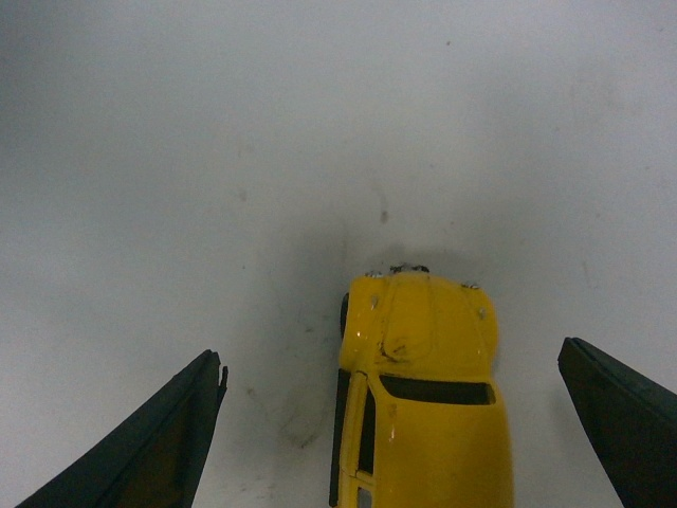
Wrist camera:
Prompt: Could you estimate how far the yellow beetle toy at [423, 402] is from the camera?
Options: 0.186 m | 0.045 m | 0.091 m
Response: 0.091 m

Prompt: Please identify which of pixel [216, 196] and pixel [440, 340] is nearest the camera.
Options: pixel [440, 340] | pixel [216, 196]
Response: pixel [440, 340]

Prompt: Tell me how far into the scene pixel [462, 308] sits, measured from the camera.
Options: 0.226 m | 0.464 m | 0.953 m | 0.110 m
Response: 0.110 m

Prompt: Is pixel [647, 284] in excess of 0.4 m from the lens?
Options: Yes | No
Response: No

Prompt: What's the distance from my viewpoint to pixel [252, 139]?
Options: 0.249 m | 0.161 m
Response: 0.161 m

